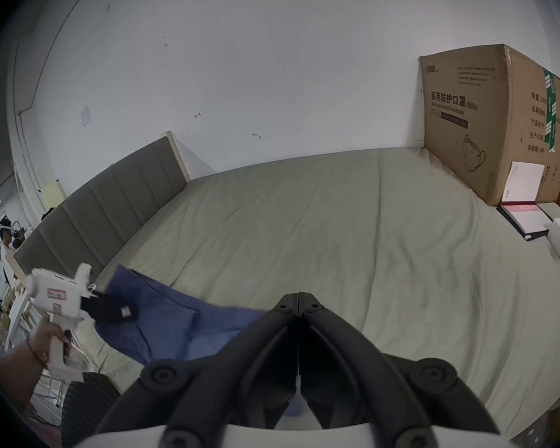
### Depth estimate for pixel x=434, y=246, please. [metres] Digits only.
0.340

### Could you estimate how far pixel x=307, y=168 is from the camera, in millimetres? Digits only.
852

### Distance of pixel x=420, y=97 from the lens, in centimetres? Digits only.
67.1

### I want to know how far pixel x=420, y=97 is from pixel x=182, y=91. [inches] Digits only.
53.0

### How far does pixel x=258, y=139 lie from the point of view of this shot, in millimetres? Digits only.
1027

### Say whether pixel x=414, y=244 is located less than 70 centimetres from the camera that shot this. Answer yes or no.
Yes

